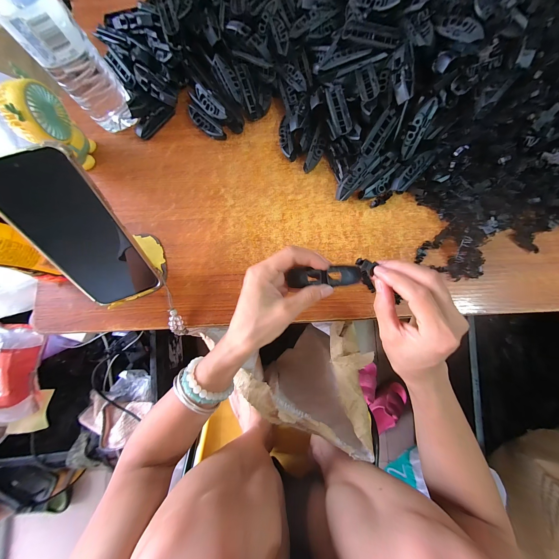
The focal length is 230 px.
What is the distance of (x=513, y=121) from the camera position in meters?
0.276

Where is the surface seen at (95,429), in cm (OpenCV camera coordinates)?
(-45.9, 37.6, 58.6)

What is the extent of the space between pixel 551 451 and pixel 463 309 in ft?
1.761

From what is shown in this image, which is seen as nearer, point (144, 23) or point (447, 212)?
point (447, 212)

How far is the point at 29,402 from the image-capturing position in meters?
0.556

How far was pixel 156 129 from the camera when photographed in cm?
37.3

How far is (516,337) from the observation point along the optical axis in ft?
2.096

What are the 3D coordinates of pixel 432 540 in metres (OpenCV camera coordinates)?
(0.106, 0.181, 0.162)

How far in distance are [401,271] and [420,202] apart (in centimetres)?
18.9

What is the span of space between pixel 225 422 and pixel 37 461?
1.685ft

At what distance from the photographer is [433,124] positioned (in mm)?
306

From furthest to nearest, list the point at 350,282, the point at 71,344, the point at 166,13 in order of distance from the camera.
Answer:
the point at 71,344 > the point at 166,13 > the point at 350,282

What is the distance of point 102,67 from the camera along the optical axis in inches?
11.94

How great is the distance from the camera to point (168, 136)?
14.76 inches

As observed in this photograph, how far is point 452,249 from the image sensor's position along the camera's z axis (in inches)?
12.66

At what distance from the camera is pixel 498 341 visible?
0.637m

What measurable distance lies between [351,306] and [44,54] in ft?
1.531

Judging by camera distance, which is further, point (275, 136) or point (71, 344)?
point (71, 344)

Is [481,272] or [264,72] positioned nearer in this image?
[481,272]

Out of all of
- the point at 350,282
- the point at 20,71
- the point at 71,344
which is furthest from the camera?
the point at 71,344

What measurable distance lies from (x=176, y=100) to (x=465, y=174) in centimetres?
42.5

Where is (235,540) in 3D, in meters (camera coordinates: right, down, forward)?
(-0.032, 0.187, 0.168)

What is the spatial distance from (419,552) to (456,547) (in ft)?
0.080
